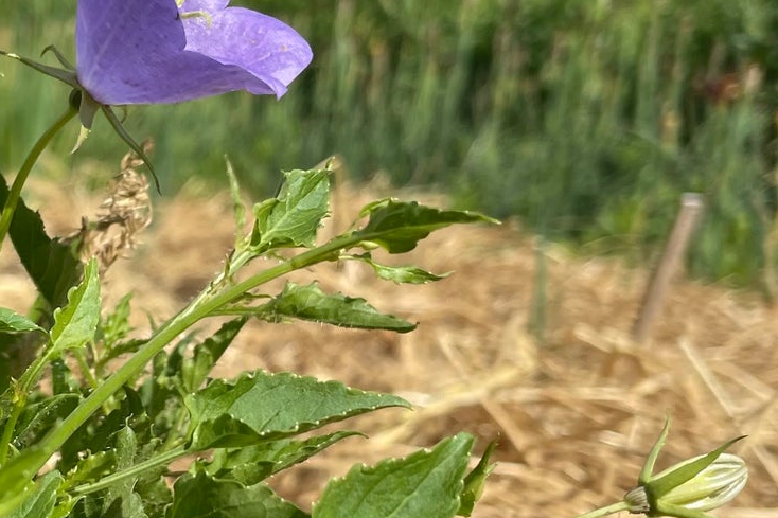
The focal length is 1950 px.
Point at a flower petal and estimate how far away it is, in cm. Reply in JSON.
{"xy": [157, 39], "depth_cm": 27.9}
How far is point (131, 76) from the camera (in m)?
0.286
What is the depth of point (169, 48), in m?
0.280
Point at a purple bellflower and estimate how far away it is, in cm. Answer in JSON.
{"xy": [168, 9], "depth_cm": 27.6}
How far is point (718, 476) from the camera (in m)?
0.259
